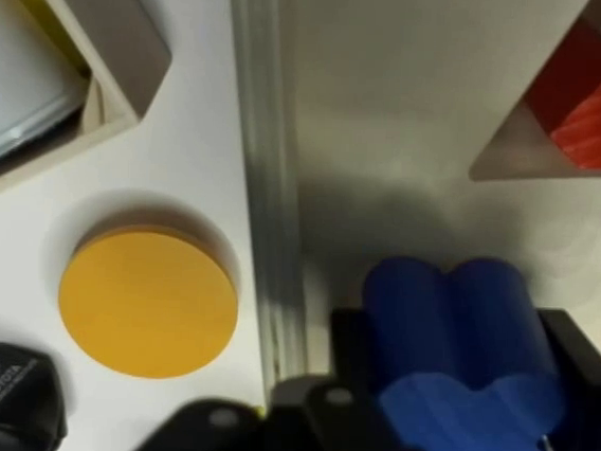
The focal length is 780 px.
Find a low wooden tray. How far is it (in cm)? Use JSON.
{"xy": [97, 18], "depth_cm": 22.3}
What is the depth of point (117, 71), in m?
0.221
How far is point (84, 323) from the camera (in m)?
0.311
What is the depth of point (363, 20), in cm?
14.0
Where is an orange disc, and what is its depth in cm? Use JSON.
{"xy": [148, 302], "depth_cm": 30.8}
